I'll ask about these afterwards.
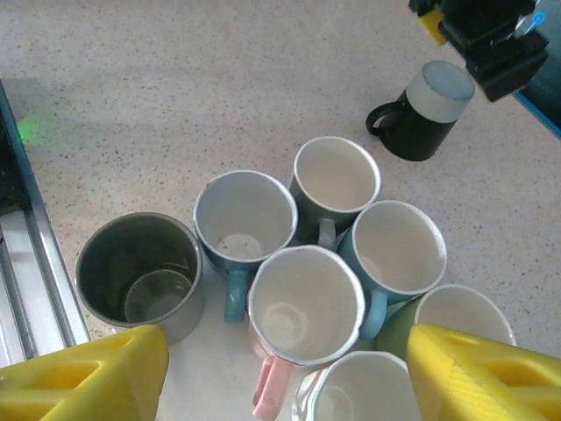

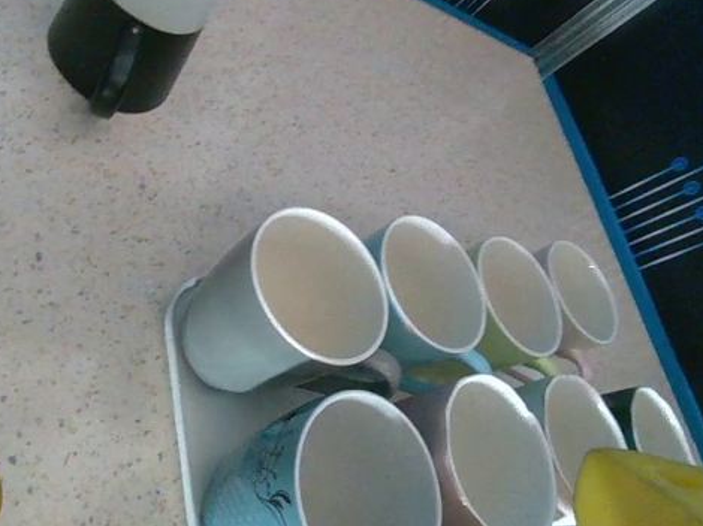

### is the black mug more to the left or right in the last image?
left

